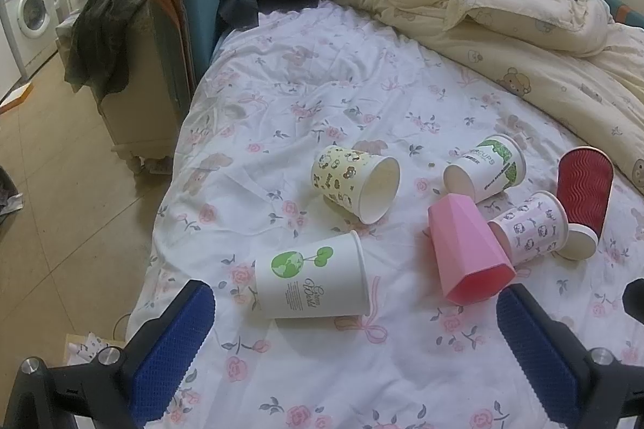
If the green-printed cup at pixel (320, 277) started tipping sideways toward the pink cup at pixel (474, 266), which side of the green-printed cup at pixel (320, 277), right or left as the camera sees it, would need a brace? Answer in JSON. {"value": "right"}
If a robot asked for the item further left, in the camera's view, chose wrongly, which did it take, the pink cup at pixel (474, 266) or the green-printed cup at pixel (320, 277)? Answer in JSON. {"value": "the pink cup"}
Is `depth(the red cup at pixel (585, 178)) - depth(the green-printed cup at pixel (320, 277))` positive or negative? Answer in JSON. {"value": "positive"}
